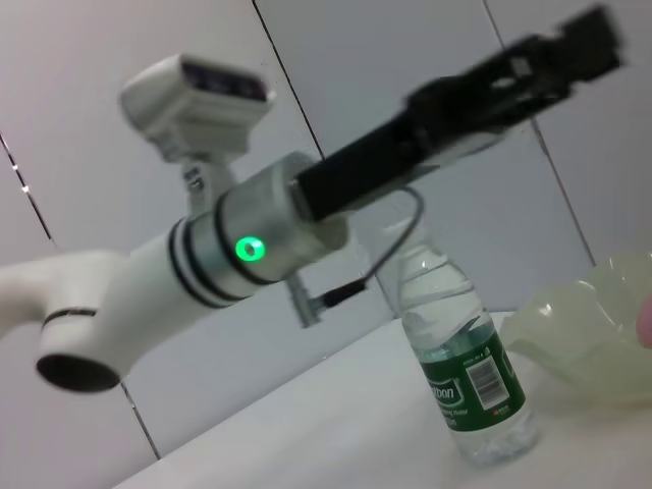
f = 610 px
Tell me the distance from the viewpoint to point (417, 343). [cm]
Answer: 42.8cm
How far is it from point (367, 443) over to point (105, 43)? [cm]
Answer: 62.9cm
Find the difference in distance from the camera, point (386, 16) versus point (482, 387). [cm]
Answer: 29.7cm
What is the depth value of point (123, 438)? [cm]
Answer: 79.2cm
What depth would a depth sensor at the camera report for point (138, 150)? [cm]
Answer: 84.0cm
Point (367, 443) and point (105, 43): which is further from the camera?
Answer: point (105, 43)
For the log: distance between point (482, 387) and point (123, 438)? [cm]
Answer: 54.8cm
